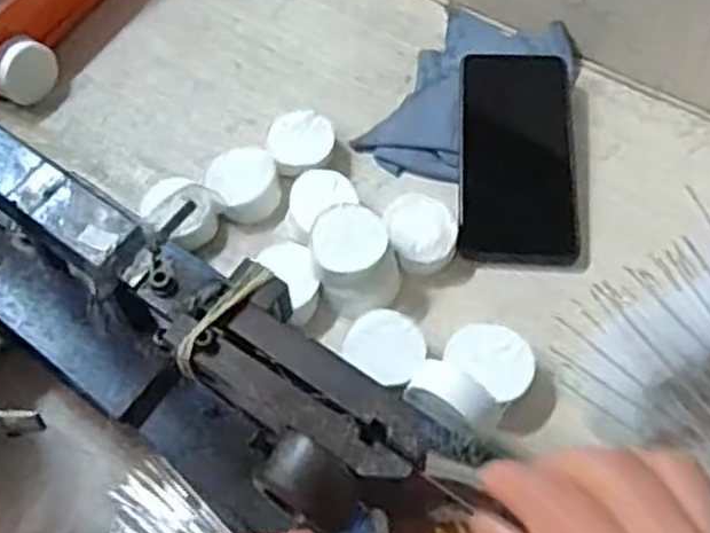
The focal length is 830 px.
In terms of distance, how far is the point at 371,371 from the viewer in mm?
501

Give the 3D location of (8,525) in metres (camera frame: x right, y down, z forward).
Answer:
(-0.199, 0.144, 0.490)

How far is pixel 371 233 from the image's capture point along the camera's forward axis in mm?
524

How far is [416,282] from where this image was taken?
1.808 feet

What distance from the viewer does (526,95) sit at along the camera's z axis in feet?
2.008

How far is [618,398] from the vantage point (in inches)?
19.59

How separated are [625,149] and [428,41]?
0.171 meters

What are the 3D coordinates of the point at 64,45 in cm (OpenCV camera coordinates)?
(-24.3, -18.5, 66.1)

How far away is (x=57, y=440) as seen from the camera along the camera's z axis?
50.9 centimetres

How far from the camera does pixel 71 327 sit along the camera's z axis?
48.5cm

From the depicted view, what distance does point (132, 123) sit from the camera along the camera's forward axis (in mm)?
621

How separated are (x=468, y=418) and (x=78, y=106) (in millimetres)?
381

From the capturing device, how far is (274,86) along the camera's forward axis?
63.3 centimetres

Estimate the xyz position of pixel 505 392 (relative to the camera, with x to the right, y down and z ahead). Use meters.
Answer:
(0.083, 0.067, 0.493)
